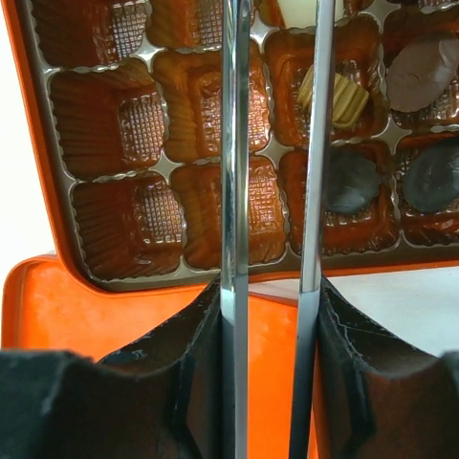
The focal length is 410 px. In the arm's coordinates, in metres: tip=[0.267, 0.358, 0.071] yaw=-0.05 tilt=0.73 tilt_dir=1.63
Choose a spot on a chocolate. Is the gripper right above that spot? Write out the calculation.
Chocolate: at (421, 74)
Where the gripper would land: (271, 273)
Offset right in the picture ≈ 0.057 m
Offset up in the picture ≈ 0.076 m
Picture right, in the arm's axes = (cos(yaw), sin(yaw)) = (cos(-0.05), sin(-0.05)) = (0.999, -0.050)
Picture up, in the arm's axes = (-sin(yaw), cos(yaw)) = (0.050, 0.999)
Move = offset right × picture right + offset up × picture up = 0.057 × (0.999, -0.050) + 0.076 × (0.050, 0.999) = (0.061, 0.073) m
Target = tip + move = (0.267, 0.358) + (0.061, 0.073) = (0.328, 0.431) m
Distance to move = √(0.061² + 0.073²) = 0.095 m
Lined up (within 0.02 m)? 0.095 ≥ 0.02, so no
